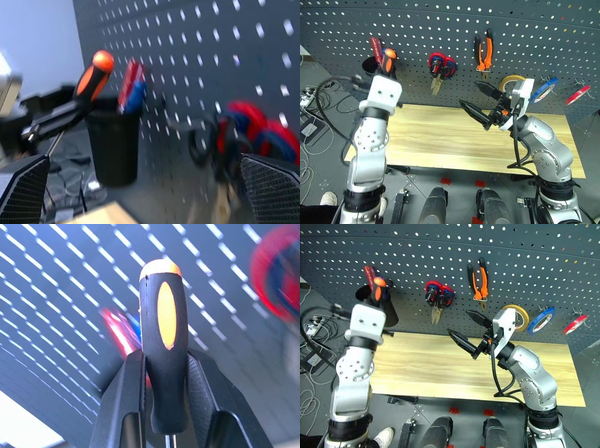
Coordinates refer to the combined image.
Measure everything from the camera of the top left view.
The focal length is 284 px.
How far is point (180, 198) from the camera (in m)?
0.41
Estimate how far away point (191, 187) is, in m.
0.37
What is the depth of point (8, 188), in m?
0.07
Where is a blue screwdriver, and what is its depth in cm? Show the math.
Location: (134, 86)
Edge pixels: (122, 85), (144, 90)
Apparent size = √((144 - 122)² + (90 - 85)²) = 23 px
Physical size ≈ 3.0 cm
Distance from the camera = focal length · physical size / apparent size = 284 · 3.0 / 23 = 37.0 cm
